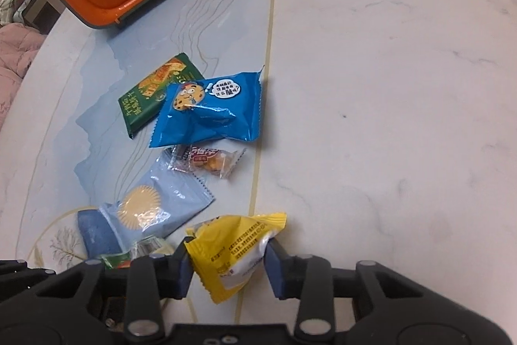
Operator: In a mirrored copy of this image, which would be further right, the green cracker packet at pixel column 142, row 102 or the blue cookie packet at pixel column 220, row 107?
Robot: the green cracker packet
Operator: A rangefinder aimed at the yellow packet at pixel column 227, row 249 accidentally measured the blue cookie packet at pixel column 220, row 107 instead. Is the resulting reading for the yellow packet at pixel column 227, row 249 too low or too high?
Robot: too high
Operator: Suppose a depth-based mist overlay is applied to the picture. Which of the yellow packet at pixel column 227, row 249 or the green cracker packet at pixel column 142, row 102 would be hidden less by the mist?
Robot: the yellow packet
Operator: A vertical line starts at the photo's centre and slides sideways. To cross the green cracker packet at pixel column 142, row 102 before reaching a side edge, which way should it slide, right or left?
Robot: left
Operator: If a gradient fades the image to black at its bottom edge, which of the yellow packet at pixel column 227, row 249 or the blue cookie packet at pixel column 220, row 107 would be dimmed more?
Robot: the yellow packet
